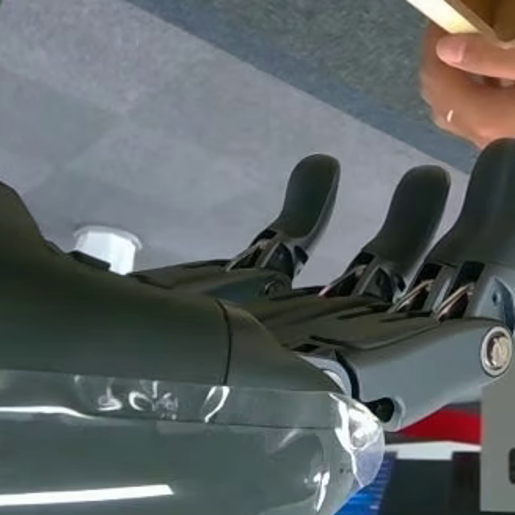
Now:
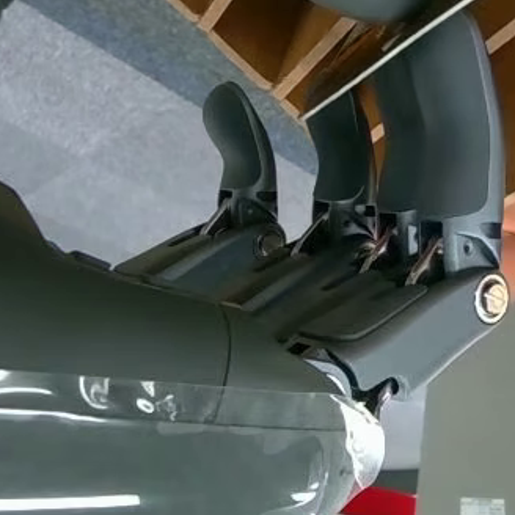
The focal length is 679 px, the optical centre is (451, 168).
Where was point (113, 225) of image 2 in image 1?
[159, 182]
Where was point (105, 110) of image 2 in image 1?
[139, 66]
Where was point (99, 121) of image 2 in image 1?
[135, 78]
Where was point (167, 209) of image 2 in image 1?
[210, 162]
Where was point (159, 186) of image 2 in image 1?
[199, 139]
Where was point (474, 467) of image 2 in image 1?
out of view
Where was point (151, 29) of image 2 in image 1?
out of view
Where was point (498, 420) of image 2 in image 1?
out of view
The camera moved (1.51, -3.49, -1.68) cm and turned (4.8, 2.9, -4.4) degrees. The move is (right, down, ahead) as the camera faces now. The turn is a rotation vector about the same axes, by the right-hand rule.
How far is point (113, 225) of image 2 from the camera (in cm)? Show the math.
Match in image 1: (159, 182)
Lens distortion: small
Corrected for the turn = (159, 182) rotated by (-4.8, -2.9, 4.4) degrees = (114, 216)
Disparity in y = 216 - 225 = -9 px, too small to triangulate
Estimated depth ≈ 220.1 cm
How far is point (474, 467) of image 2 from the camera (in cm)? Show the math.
Match in image 1: out of view, so can't triangulate
Estimated depth ≈ 100.6 cm
